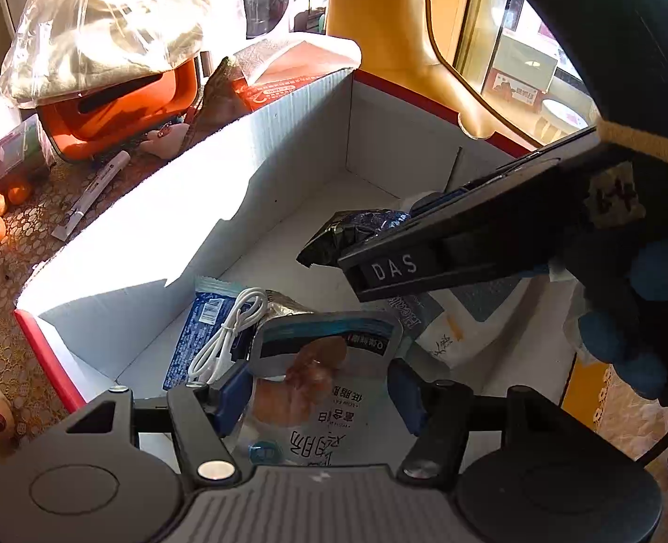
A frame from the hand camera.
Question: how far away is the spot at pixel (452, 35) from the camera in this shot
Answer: 61.9 centimeters.

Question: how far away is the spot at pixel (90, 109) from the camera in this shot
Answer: 27.6 centimeters.

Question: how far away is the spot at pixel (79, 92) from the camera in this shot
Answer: 22.5 centimeters.

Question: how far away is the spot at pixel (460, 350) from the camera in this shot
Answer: 21.1 centimeters.

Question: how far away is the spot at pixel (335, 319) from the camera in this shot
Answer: 14.6 centimeters.

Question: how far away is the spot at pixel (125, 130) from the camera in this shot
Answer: 32.4 centimeters.

